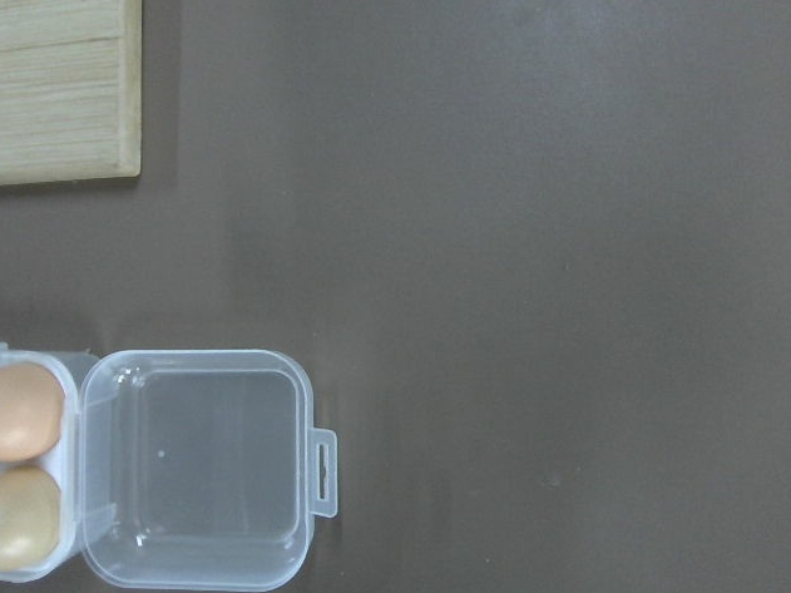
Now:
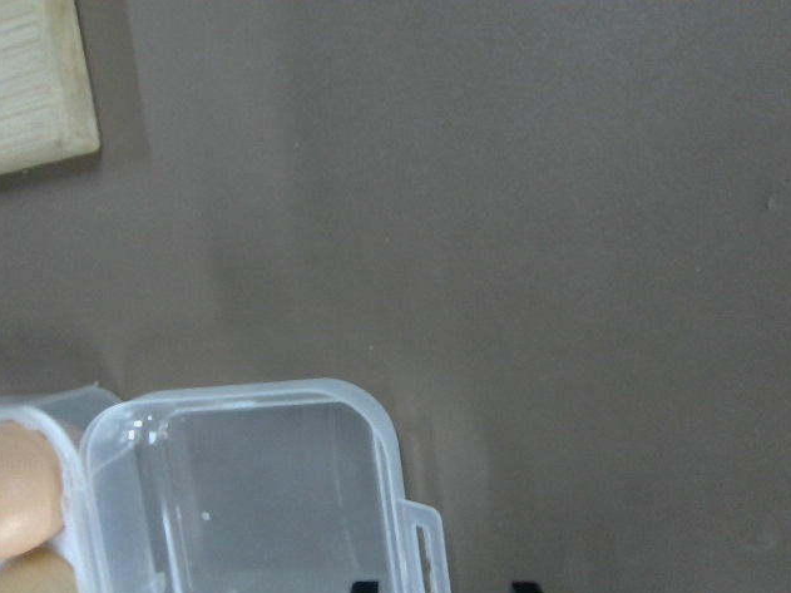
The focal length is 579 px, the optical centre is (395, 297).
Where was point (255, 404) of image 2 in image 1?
[212, 369]
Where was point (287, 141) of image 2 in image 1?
[275, 192]
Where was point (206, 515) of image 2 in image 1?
[161, 453]
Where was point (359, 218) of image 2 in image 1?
[315, 249]
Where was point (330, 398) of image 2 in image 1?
[269, 367]
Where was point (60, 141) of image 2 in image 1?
[116, 164]
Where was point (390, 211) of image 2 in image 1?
[337, 247]
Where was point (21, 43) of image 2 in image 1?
[102, 96]
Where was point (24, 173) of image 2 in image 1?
[73, 182]
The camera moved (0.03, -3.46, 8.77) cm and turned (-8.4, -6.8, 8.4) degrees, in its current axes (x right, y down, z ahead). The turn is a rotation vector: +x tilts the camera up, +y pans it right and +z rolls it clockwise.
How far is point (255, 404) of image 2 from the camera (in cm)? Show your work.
In image 1: (212, 369)
Lens distortion: small
With the camera's turn undone = (212, 369) rotated by (8.4, 6.8, -8.4) degrees = (292, 303)
Shift in y = 303 - 404 = -101 px
Pixels from centre = 303 - 297 = 6 px
Depth = (focal length * move down - pixels from centre * move ahead) / shift = (579 * (-3.46) - 6 * 8.77) / (-101) = (-2003.34 - 52.62) / (-101) = -2055.96 / (-101) = 20.4 cm
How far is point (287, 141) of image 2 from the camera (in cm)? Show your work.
In image 1: (275, 192)
Lens distortion: small
With the camera's turn undone = (275, 192) rotated by (8.4, 6.8, -8.4) degrees = (322, 119)
Shift in x = 322 - 287 = 35 px
Pixels from centre = 322 - 395 = -73 px
Depth = (focal length * move right - pixels from centre * move ahead) / shift = (579 * 0.03 - (-73) * 8.77) / 35 = (17.37 - (-640.21)) / 35 = 657.58 / 35 = 18.8 cm
